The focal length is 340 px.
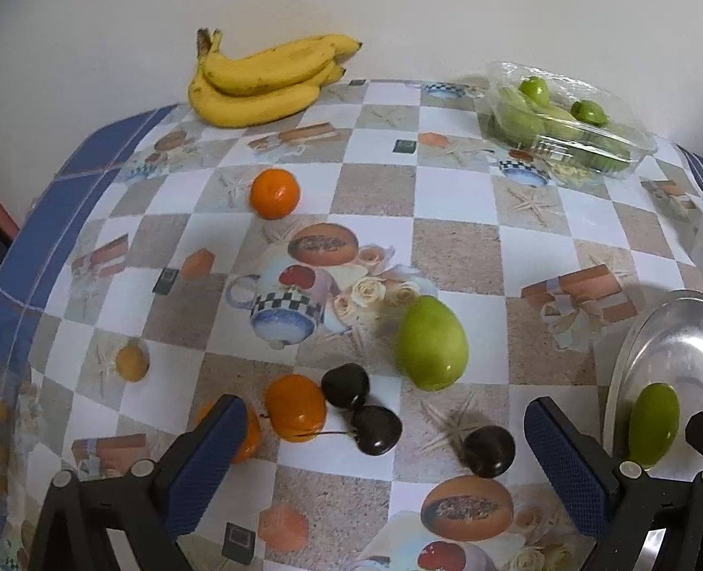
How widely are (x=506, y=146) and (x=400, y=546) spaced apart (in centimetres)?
35.1

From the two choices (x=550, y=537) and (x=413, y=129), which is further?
(x=413, y=129)

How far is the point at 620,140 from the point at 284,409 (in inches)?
14.16

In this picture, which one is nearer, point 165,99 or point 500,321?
point 500,321

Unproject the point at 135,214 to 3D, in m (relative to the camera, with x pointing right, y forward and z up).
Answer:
(-0.232, 0.298, 0.077)

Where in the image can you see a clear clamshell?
[568, 118]

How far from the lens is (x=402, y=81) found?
1.250 ft

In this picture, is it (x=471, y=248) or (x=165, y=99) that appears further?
(x=165, y=99)

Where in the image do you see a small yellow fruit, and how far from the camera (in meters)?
(133, 360), 0.195 meters

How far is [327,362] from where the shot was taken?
202 mm

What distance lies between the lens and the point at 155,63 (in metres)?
0.378

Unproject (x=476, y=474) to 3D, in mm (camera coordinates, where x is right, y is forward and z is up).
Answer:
(64, 146, -99)

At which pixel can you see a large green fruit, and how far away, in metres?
(432,343), 0.165 metres

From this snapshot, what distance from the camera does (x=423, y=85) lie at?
372mm

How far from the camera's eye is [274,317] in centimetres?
22.1

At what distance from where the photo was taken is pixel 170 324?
0.744 ft

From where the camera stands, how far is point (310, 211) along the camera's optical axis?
0.871ft

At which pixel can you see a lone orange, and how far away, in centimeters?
(274,194), 24.1 centimeters

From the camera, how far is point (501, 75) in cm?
29.8

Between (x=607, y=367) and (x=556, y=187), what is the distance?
0.172m

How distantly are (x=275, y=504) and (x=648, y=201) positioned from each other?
0.435m
